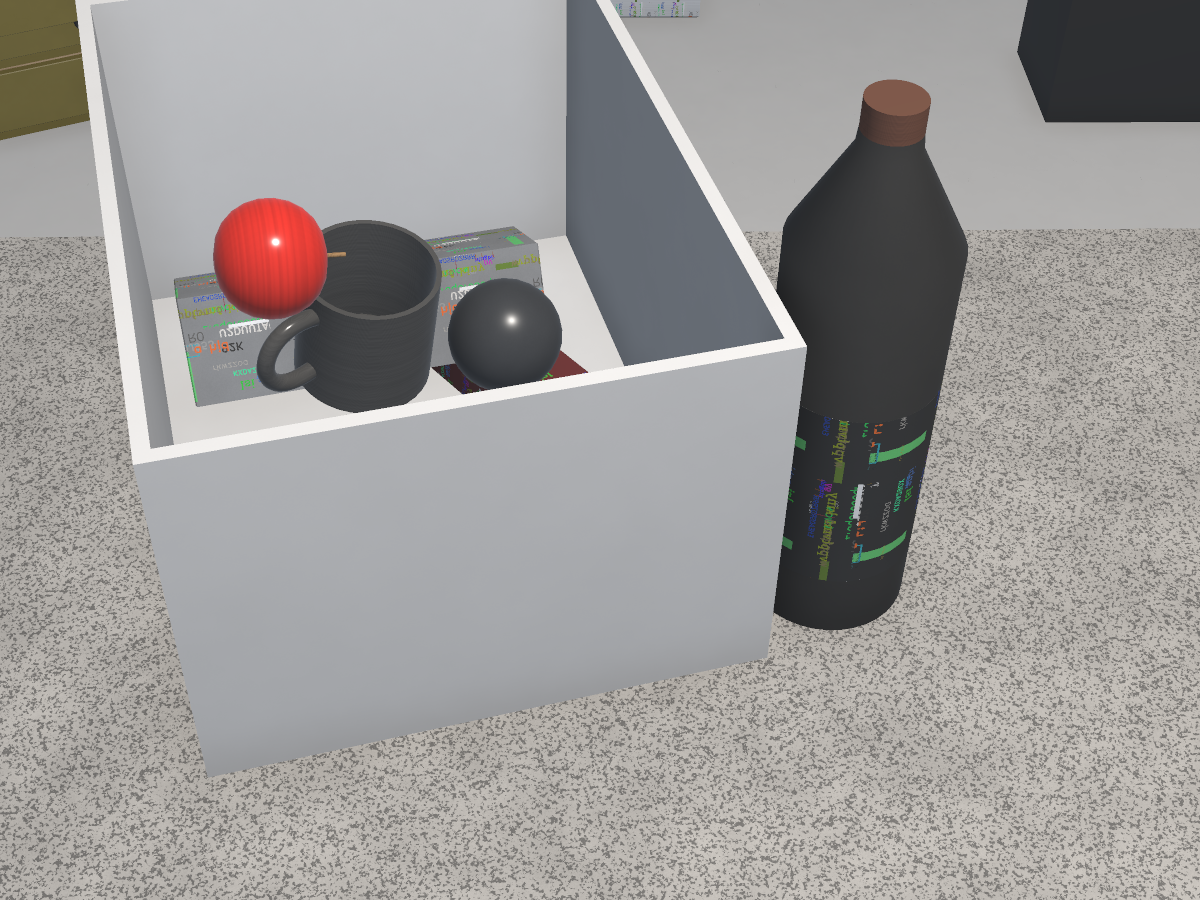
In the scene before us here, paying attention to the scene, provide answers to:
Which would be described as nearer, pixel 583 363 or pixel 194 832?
pixel 194 832

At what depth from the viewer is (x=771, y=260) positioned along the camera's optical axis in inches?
46.78

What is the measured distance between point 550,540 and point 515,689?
108mm

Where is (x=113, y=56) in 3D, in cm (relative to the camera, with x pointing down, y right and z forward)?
(-23.3, -28.8, 101.6)

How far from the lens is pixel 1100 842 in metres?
0.850

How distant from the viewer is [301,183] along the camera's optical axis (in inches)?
43.73

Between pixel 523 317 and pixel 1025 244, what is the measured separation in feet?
1.373

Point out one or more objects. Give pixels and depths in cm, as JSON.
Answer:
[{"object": "bottle", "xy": [866, 360], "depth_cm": 81.1}, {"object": "ball", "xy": [504, 334], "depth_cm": 97.2}]

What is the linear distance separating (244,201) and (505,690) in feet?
1.322

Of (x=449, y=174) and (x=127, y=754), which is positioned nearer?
(x=127, y=754)

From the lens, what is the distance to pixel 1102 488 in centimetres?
103.0

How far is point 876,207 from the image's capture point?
30.48 inches

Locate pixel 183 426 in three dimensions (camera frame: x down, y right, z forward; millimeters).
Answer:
(-14, -255, 1051)

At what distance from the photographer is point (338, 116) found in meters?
1.085

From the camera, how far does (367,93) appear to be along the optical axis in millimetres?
1079

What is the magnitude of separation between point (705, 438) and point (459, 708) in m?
0.203

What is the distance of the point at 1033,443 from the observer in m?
1.058

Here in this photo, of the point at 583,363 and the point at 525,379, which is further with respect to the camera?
the point at 583,363
